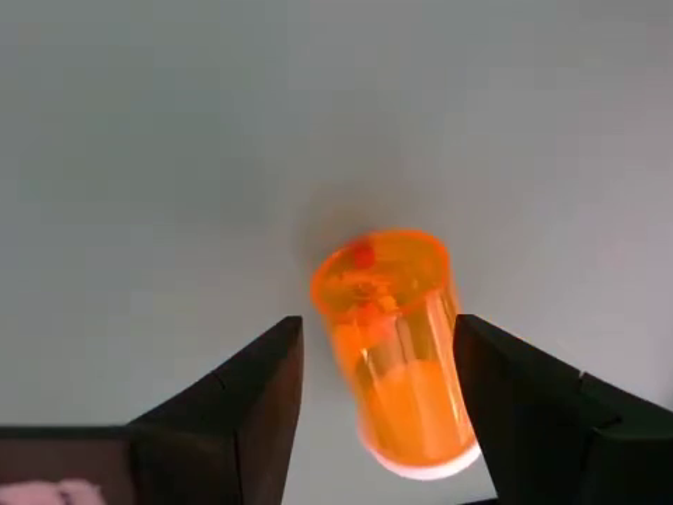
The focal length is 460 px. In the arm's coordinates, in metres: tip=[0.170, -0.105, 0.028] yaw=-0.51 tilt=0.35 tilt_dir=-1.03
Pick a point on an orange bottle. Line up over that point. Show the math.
Orange bottle: pixel (391, 344)
Spot straight below the gripper: (340, 273)
Offset right in the picture ~ 0.011 m
Offset up in the picture ~ -0.016 m
Picture right, in the arm's axes = (cos(yaw), sin(yaw)) = (cos(-0.51), sin(-0.51)) = (0.873, -0.488)
Picture up, in the arm's axes = (-sin(yaw), cos(yaw)) = (0.488, 0.873)
Move = offset right * picture right + offset up * picture up = 0.011 * (0.873, -0.488) + (-0.016) * (0.488, 0.873) = (0.002, -0.019) m
Goal = tip + move = (0.170, -0.105) + (0.002, -0.019) = (0.172, -0.124) m
Length of the move = sqrt(0.002**2 + (-0.019)**2) = 0.019 m
Lined up already (within 0.02 m)? 0.019 < 0.02, so yes
